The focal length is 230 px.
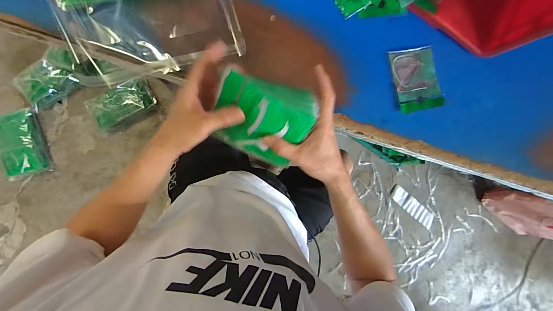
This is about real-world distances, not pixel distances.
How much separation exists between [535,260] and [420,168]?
0.783 m

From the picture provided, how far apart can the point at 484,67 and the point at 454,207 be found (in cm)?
75.5

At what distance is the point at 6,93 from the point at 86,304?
1405 mm

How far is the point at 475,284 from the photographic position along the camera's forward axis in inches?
49.68

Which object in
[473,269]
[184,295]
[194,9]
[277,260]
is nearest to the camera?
[184,295]

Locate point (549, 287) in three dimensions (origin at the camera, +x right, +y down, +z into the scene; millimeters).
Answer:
(1461, 709, 1246)

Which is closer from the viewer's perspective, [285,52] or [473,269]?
[285,52]

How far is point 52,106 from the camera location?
3.441 ft

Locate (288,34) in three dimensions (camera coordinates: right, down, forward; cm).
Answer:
(2.3, -23.2, 44.6)

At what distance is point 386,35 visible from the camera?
1.599ft

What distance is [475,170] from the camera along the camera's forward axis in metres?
0.545

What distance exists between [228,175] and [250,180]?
54 millimetres

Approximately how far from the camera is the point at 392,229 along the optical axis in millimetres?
1265

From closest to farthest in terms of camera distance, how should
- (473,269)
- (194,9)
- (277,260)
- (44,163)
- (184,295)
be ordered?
(184,295) → (277,260) → (194,9) → (44,163) → (473,269)

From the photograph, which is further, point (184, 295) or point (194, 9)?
point (194, 9)

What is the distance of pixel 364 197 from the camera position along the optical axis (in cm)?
125.3

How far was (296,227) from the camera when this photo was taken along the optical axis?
566 mm

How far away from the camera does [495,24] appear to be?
0.498 meters

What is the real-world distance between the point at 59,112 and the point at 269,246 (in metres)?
1.242

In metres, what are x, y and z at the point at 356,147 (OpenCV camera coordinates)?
(0.429, -0.045, 1.249)

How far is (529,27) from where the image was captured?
1.481ft

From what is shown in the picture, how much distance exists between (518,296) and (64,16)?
2106mm

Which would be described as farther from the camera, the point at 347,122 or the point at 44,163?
the point at 44,163
